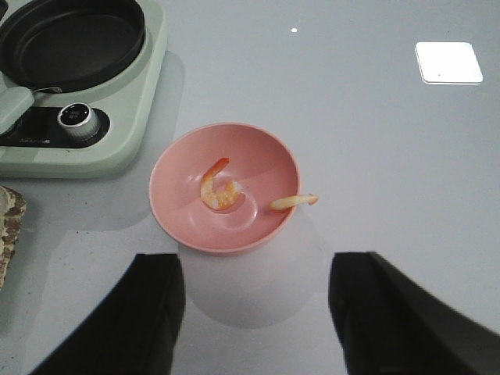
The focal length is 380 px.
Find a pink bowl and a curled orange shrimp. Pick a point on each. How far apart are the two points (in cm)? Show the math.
Pink bowl: at (262, 164), depth ≈ 39.0 cm
Curled orange shrimp: at (219, 201), depth ≈ 38.7 cm
Gap in the image plane ≈ 5.7 cm
Depth gap = 39.0 − 38.7 = 0.3 cm
Straight-line distance = √(gap in the image plane² + depth gap²) = √(5.7² + 0.3²) = 5.7 cm
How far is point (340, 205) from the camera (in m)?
0.391
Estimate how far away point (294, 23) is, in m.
0.543
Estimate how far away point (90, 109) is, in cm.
36.4
